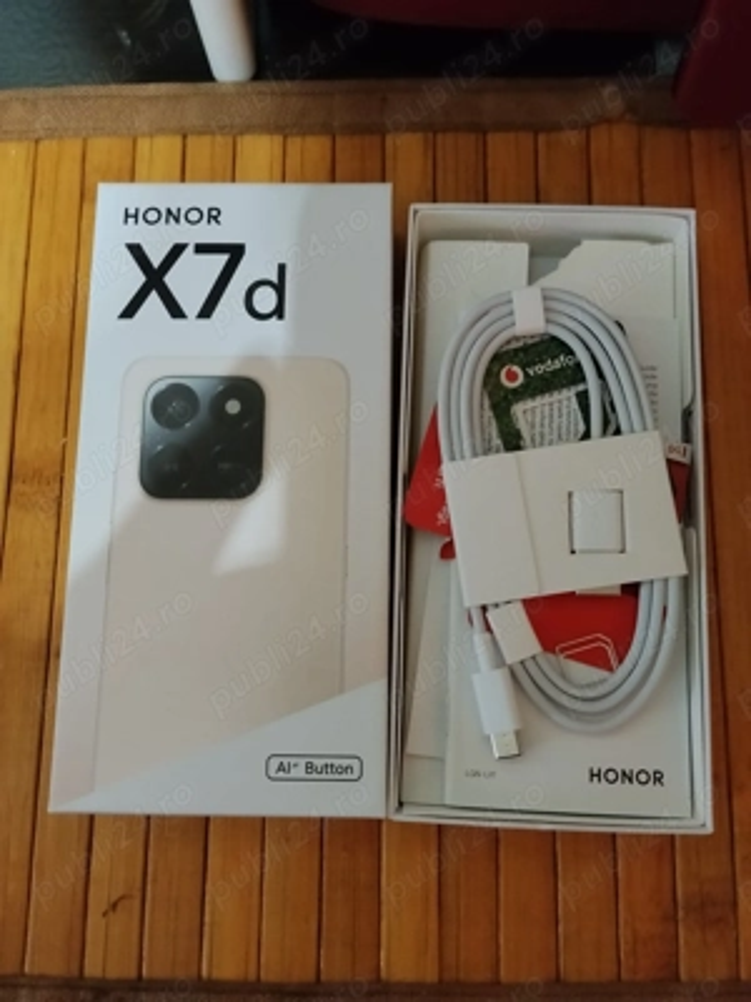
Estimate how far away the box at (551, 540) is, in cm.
25.6
